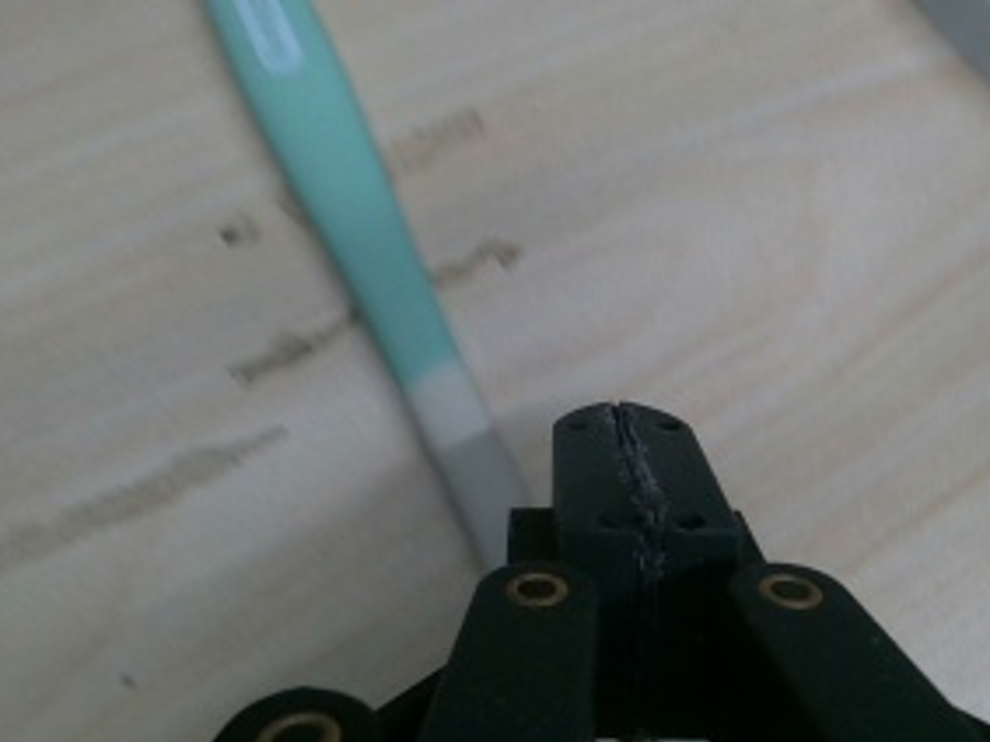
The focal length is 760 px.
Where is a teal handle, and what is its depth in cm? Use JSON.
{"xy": [323, 166], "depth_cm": 13.3}
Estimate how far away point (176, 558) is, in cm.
11.4
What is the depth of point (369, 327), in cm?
12.6
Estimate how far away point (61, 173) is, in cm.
13.0
